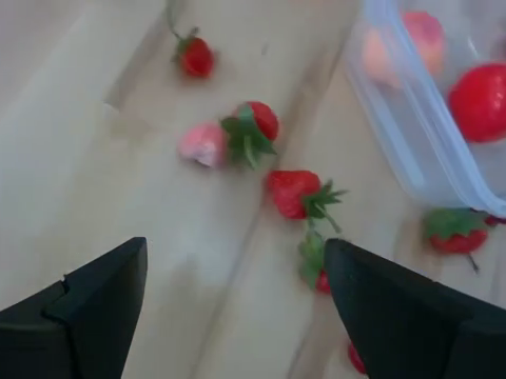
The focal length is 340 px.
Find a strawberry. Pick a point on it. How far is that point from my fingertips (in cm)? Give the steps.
Where the fingertips would meet: pixel (238, 252), depth ~ 11.0 cm
Strawberry: pixel (251, 125), depth ~ 20.5 cm
Ahead = object depth - fingertip depth = 20.5 - 11.0 = 9.5 cm
Right of the fingertips ~ 1.7 cm
Down from the fingertips ~ -5.9 cm
Distance = sqrt(ahead**2 + right**2 + down**2) = sqrt(9.5**2 + 1.7**2 + (-5.9)**2) = 11.3 cm
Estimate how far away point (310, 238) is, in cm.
21.8
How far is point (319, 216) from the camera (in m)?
0.21
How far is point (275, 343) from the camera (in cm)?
20.8
